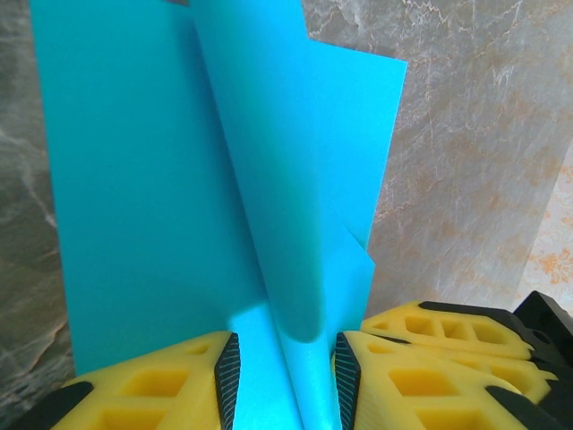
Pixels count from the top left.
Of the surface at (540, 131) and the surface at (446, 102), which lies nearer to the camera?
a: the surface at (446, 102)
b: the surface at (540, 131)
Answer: a
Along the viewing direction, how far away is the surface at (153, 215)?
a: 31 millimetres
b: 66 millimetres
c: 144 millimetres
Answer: b
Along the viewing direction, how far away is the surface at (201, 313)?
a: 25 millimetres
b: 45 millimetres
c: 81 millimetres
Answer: c
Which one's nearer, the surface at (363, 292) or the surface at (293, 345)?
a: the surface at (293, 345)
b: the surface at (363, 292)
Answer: a
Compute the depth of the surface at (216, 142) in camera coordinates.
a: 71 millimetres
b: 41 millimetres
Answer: a
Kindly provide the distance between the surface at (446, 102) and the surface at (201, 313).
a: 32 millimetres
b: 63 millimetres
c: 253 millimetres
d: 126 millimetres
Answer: d
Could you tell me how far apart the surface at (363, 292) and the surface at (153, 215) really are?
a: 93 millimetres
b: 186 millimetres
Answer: a
